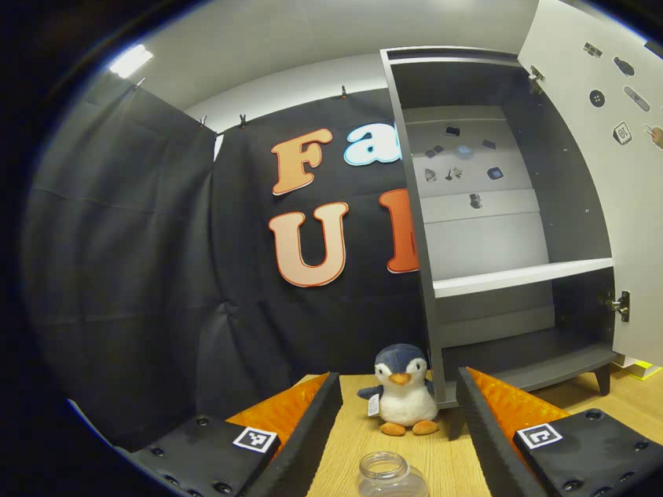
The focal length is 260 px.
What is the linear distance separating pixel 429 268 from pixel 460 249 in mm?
339

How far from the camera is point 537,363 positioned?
0.32 m

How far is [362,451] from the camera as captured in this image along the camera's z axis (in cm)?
34.2

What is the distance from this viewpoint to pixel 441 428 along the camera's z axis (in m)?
0.37

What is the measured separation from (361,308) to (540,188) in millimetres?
725

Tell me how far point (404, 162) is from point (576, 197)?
40.5 centimetres

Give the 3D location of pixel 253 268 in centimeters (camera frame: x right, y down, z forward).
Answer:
(-34.0, 8.9, 105.4)

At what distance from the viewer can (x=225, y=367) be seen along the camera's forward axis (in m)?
0.85

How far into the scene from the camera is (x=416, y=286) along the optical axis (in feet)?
2.62

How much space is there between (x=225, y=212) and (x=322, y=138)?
567 millimetres

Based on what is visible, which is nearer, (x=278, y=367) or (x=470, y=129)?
(x=470, y=129)

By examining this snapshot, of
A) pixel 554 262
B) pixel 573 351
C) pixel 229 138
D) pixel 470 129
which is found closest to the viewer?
pixel 573 351

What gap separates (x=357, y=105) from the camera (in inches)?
42.41

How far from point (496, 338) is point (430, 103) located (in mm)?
855

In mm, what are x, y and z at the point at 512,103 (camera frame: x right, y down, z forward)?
(510, -544, 514)

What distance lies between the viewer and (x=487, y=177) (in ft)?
2.00

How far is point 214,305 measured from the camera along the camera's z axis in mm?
947

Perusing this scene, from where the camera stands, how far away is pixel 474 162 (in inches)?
24.87

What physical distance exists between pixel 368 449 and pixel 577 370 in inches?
17.31

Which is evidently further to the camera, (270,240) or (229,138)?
(229,138)

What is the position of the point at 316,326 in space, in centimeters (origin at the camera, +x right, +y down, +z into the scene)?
(-6.5, 32.3, 90.8)

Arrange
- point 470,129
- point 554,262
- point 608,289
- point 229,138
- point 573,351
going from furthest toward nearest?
point 229,138 → point 470,129 → point 554,262 → point 573,351 → point 608,289
